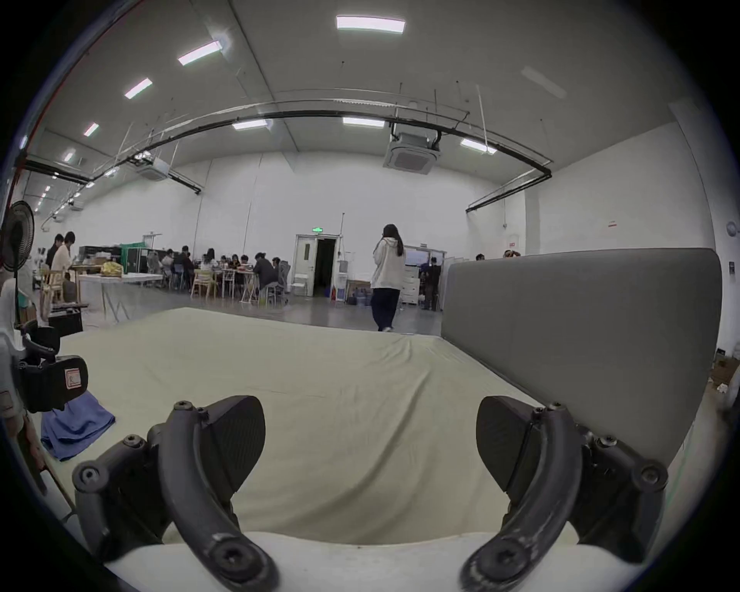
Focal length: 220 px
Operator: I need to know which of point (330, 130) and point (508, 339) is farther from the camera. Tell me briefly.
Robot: That's point (330, 130).
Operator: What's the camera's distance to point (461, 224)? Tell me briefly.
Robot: It's about 7.39 m away.
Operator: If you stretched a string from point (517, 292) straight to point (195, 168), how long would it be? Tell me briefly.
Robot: Somewhere around 11.09 m.
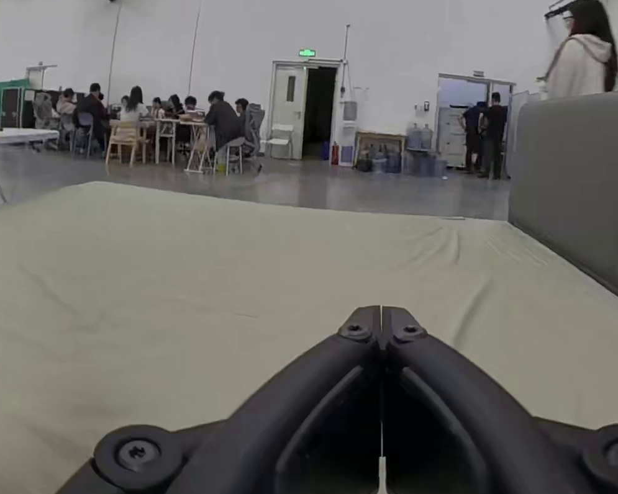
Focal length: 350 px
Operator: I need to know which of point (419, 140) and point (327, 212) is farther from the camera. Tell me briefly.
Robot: That's point (419, 140).
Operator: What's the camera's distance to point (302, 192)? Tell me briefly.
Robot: It's about 4.56 m away.
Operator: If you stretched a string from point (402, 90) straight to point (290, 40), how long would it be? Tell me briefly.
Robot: Somewhere around 2.61 m.
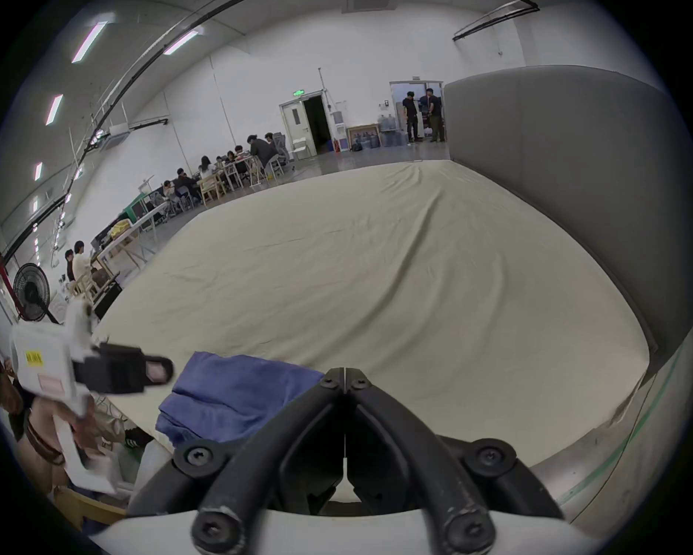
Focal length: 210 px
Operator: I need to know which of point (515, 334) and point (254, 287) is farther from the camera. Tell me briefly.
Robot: That's point (254, 287).
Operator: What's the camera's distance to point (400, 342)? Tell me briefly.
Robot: It's about 0.30 m away.
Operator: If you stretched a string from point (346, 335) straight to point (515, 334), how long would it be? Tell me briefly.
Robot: Somewhere around 0.28 m.
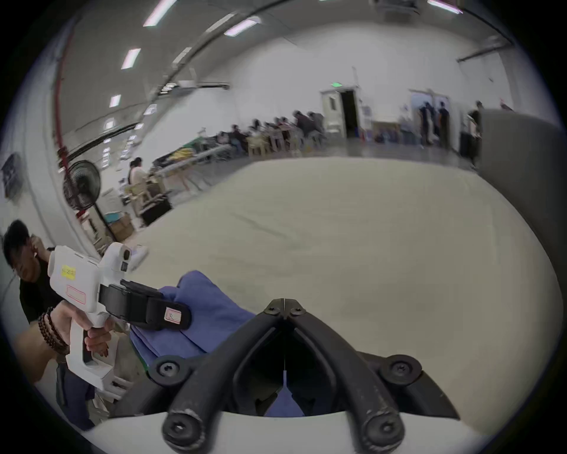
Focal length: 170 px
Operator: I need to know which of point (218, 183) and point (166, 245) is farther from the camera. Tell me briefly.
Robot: That's point (218, 183).
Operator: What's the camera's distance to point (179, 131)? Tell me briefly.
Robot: It's about 8.90 m away.
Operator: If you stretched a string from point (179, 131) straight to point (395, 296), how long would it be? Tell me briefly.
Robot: Somewhere around 13.20 m.
